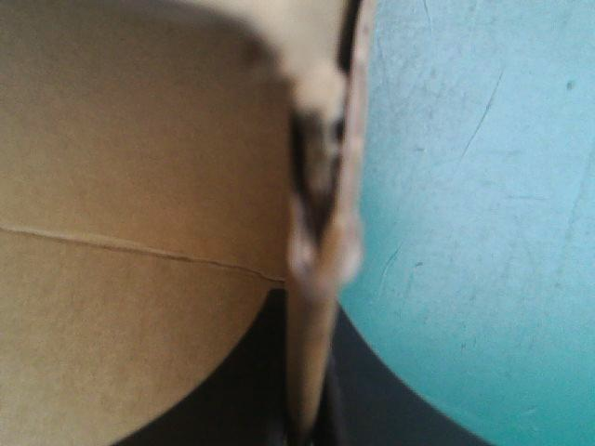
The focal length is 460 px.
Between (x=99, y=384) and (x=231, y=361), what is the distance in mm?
149

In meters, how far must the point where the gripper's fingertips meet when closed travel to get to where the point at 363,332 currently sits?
0.12

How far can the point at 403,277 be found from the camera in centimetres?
23.0

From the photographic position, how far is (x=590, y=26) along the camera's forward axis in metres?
0.21

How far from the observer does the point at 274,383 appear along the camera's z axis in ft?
0.26

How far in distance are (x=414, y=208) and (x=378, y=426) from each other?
17.1cm

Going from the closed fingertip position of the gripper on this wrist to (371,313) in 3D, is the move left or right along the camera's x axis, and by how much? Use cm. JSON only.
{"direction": "right", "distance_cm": 3.7}

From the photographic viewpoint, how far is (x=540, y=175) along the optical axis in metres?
0.22

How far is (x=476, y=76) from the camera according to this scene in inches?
8.59

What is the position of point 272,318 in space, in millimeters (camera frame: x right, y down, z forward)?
(-5, 25, 100)

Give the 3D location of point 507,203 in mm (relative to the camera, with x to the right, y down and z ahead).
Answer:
(102, 1, 223)

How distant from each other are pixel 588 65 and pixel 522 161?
0.05m

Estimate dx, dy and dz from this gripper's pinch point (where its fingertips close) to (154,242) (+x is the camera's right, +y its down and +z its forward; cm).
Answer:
(-6.8, -1.3, 9.4)

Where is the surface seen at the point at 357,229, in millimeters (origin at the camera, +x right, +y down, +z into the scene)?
(31, 14, 230)

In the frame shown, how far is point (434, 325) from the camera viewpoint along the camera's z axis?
23.2 cm

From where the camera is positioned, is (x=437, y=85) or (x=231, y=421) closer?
(x=231, y=421)

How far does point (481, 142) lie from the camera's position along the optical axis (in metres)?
0.22

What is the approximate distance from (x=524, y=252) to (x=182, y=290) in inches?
6.49

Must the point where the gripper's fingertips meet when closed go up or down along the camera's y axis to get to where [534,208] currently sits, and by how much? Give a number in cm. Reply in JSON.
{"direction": "up", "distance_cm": 2.9}

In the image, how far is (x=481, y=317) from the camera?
230mm

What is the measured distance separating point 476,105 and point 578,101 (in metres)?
0.05

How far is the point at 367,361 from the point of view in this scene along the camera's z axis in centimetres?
8.5

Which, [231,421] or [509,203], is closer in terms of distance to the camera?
[231,421]

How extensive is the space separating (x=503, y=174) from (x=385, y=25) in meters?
0.09
